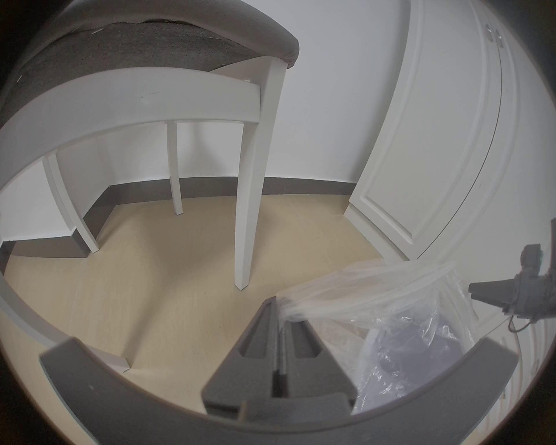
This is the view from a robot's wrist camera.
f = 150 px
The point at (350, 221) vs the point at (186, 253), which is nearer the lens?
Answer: The point at (186, 253).
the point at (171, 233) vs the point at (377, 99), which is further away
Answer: The point at (377, 99).
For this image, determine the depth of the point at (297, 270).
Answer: 42.9 centimeters.
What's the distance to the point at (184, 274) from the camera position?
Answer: 33.4 centimeters.
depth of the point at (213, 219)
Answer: 51.7 centimeters.
